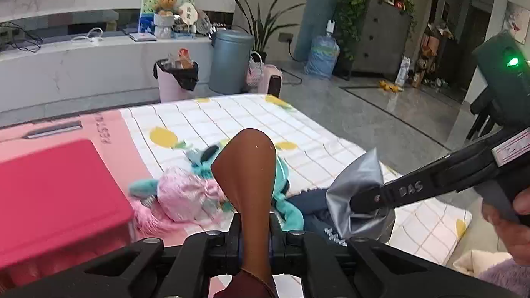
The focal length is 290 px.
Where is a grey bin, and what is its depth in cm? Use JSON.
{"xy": [232, 45], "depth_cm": 161.8}
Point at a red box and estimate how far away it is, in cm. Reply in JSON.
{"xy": [52, 210], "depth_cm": 14.9}
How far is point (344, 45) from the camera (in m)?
2.658
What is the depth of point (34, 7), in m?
1.093
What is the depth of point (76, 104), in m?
1.299
